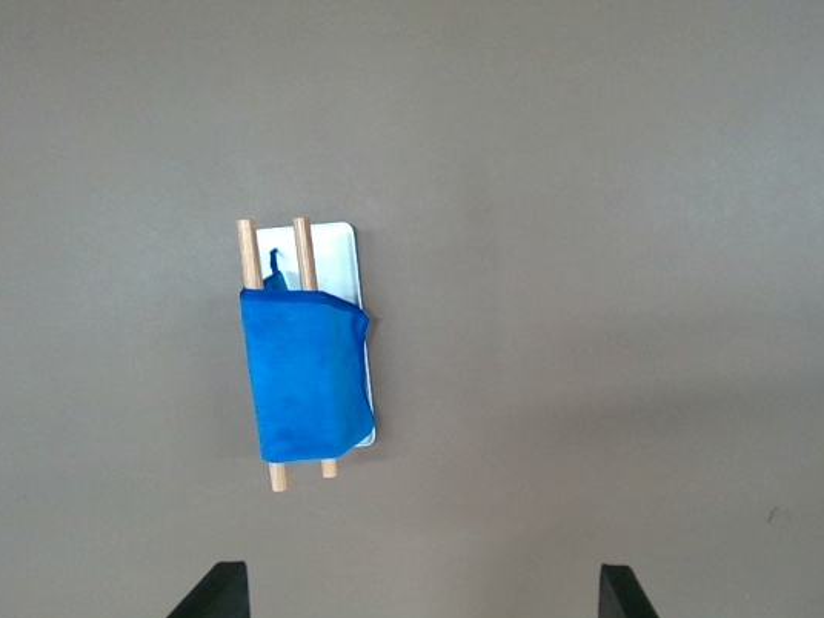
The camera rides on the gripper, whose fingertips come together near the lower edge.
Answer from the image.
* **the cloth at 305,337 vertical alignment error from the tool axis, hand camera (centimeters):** up: 6.4
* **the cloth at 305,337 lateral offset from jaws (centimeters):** left: 12.9
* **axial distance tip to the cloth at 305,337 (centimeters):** 37.1
